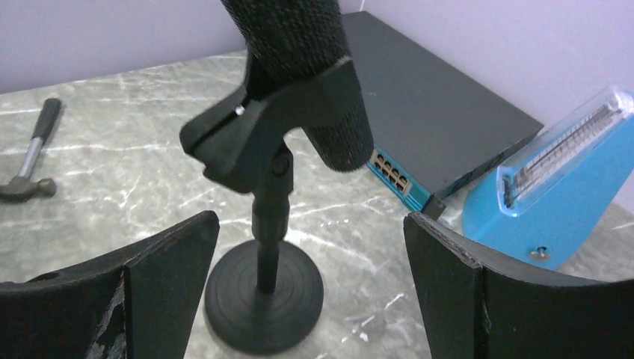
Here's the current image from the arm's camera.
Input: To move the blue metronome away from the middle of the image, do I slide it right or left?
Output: right
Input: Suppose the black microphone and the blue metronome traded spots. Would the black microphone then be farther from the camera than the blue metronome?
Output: yes
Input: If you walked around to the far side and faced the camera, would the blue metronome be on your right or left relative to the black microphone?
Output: left
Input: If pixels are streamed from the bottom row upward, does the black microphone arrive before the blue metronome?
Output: no
